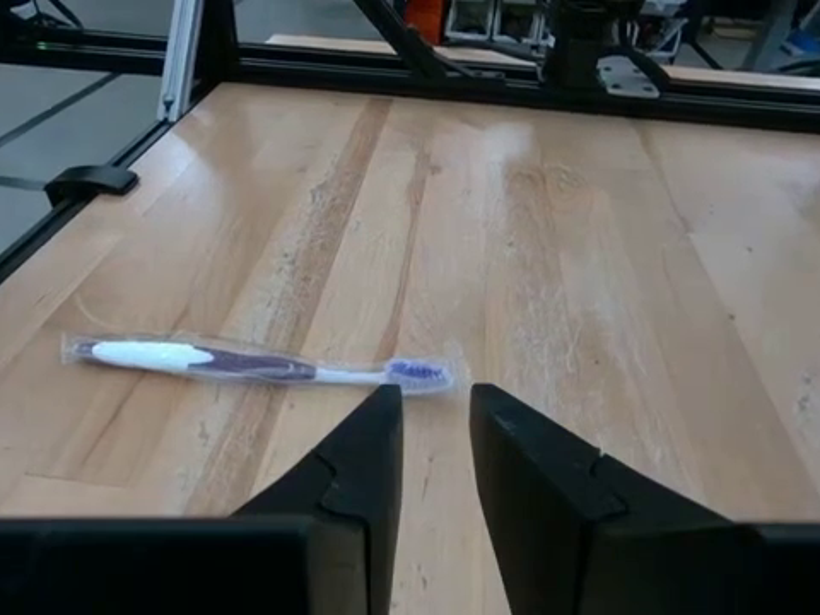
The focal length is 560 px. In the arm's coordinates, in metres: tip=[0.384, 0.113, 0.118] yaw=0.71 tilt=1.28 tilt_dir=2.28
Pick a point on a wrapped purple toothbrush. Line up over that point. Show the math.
Wrapped purple toothbrush: at (251, 363)
Where the gripper would land: below the image
Error right in the image ≈ -0.074 m
Error up in the image ≈ 0.123 m
Image right, in the arm's axes = (cos(yaw), sin(yaw)) = (cos(0.71), sin(0.71)) = (0.758, 0.652)
Image up, in the arm's axes = (-sin(yaw), cos(yaw)) = (-0.652, 0.758)
Move = error right · image right + error up · image up = -0.074 · (0.758, 0.652) + 0.123 · (-0.652, 0.758) = (-0.136, 0.045) m
New position = tip + move = (0.384, 0.113) + (-0.136, 0.045) = (0.248, 0.158) m
Length of the move = √((-0.136)² + 0.045²) = 0.143 m
Lined up before the move (within 0.02 m)? 0.143 ≥ 0.02, so no
